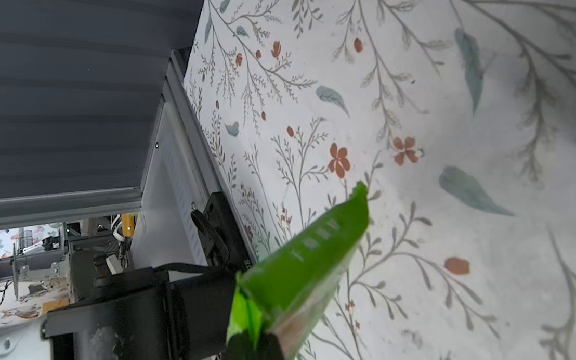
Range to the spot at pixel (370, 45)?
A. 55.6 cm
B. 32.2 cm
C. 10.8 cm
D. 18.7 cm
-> D
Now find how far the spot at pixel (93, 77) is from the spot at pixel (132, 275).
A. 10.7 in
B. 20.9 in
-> A
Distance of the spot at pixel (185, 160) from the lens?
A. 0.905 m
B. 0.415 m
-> B
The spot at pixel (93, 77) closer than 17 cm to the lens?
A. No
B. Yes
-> A
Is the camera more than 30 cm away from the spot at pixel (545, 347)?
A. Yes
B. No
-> B
